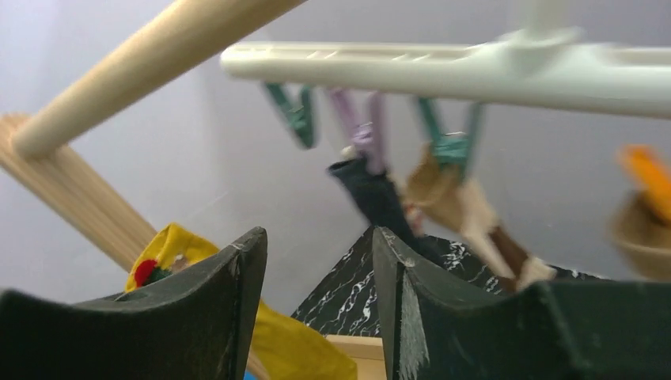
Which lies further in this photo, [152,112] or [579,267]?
[152,112]

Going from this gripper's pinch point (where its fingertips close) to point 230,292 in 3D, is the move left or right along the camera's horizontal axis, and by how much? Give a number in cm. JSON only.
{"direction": "left", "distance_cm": 2.1}

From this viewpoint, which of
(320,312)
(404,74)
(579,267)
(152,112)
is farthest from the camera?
(320,312)

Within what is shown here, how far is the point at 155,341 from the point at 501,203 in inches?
25.02

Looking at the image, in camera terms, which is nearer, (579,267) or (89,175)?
(89,175)

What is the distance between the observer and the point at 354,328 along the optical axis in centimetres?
68.9

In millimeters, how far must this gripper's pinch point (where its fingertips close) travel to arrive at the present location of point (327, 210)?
719

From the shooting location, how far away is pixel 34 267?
0.54m

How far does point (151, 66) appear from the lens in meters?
0.18

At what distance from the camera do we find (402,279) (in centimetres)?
8.8

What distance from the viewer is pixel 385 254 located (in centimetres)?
11.2

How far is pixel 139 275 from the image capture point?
247 millimetres

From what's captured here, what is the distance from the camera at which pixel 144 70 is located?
0.591ft

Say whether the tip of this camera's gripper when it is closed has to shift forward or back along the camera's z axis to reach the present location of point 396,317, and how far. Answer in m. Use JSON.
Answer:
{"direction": "back", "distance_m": 0.057}

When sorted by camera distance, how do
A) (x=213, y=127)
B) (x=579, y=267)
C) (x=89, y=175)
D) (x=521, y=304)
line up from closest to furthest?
1. (x=521, y=304)
2. (x=89, y=175)
3. (x=579, y=267)
4. (x=213, y=127)

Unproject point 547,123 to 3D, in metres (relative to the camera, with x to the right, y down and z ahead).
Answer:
(0.284, -0.095, 0.458)

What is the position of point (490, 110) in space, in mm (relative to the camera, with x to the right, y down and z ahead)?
(229, -123, 507)

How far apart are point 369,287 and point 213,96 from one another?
51.5cm

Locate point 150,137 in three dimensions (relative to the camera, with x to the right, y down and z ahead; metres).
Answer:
(-0.336, -0.102, 0.617)

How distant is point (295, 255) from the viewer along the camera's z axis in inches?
32.67

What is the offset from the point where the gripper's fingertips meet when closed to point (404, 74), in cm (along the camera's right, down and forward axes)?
(4.0, -7.3, 0.9)

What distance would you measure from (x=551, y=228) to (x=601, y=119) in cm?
21.2

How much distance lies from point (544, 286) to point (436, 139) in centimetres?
16.3

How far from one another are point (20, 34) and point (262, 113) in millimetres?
392

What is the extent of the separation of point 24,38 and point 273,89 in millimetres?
531

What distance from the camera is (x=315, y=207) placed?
84.5 centimetres

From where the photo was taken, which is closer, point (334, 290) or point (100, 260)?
point (100, 260)
